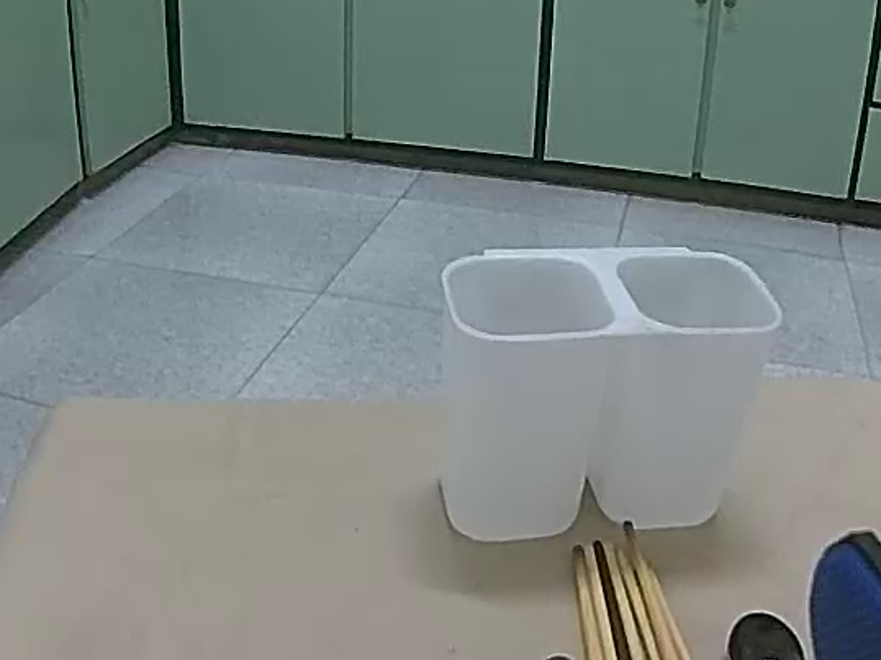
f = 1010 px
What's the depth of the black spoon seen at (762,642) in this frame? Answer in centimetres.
~38.1 cm
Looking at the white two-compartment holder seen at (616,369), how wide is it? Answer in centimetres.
~14.4 cm
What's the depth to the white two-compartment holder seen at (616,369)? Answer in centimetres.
~43.0 cm
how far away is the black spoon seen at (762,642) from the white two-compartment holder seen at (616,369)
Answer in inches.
~5.3 in
